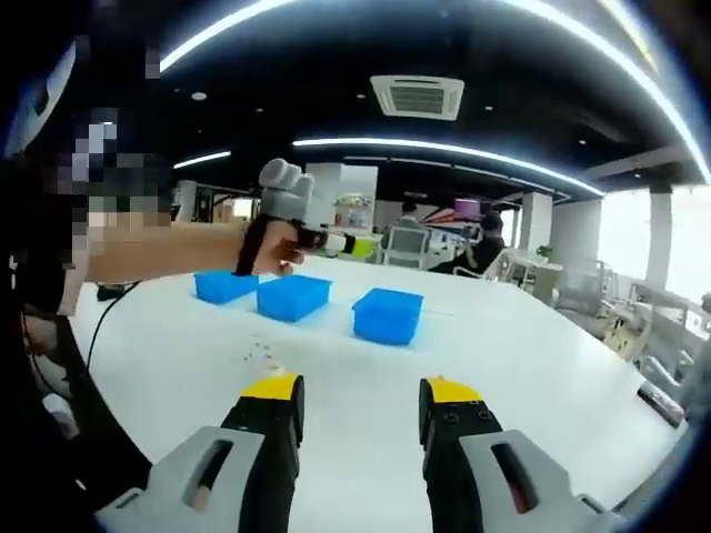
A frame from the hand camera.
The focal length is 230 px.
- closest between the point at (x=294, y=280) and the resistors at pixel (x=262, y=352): The resistors at pixel (x=262, y=352)
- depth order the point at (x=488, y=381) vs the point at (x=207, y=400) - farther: The point at (x=488, y=381)
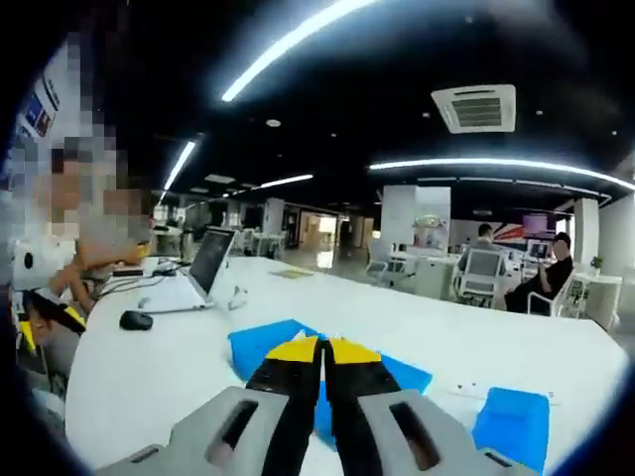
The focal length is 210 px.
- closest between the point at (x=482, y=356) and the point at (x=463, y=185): The point at (x=482, y=356)
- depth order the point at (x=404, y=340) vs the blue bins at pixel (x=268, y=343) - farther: The point at (x=404, y=340)
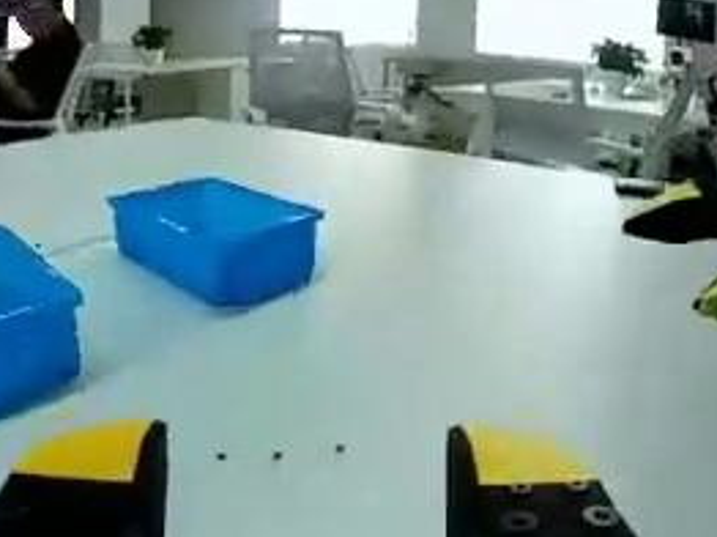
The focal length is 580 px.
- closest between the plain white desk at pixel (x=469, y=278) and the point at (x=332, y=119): The plain white desk at pixel (x=469, y=278)
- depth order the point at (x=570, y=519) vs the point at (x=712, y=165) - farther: The point at (x=712, y=165)
